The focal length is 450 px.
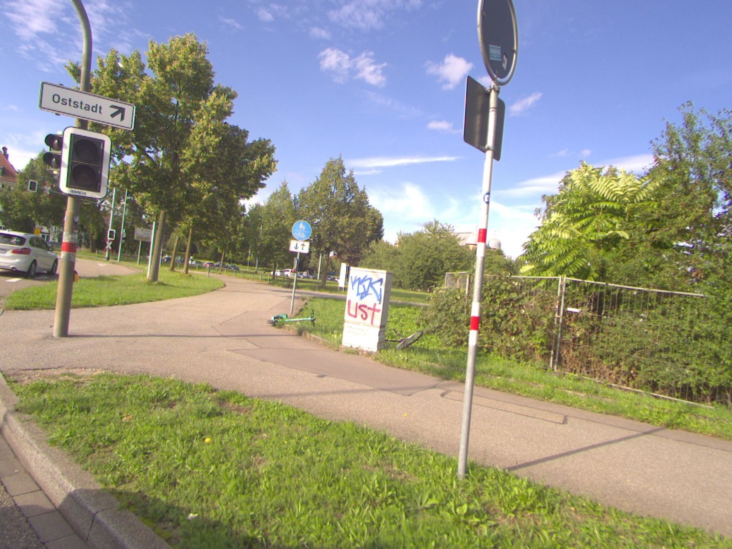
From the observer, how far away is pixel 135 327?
863 cm

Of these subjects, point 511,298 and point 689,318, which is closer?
point 689,318

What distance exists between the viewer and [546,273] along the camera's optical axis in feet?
33.2

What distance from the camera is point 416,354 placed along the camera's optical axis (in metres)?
8.13

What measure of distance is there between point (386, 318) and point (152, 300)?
8.42m

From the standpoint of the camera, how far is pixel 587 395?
6.48m

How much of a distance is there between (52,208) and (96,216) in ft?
29.4

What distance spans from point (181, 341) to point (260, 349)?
137cm

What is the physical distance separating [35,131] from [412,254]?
2165 inches

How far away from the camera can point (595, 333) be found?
8989 millimetres

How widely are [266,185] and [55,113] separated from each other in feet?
38.7

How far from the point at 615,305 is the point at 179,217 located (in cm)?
1844

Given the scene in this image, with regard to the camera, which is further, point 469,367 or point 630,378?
point 630,378

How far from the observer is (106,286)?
51.8 ft

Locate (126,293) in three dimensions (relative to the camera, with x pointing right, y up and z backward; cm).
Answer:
(-728, -56, -1376)

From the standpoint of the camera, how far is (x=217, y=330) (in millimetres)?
9358

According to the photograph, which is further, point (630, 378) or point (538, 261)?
point (538, 261)

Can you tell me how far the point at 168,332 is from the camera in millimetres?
8445

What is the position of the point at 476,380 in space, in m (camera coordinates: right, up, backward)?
(1.71, -1.59, -6.96)

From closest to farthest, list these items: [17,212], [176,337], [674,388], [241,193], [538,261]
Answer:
[176,337]
[674,388]
[538,261]
[241,193]
[17,212]

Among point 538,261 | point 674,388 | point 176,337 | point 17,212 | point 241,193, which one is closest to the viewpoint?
point 176,337

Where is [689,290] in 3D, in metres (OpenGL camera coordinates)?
(5.66, -0.27, -7.85)

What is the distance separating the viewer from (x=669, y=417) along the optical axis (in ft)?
19.1
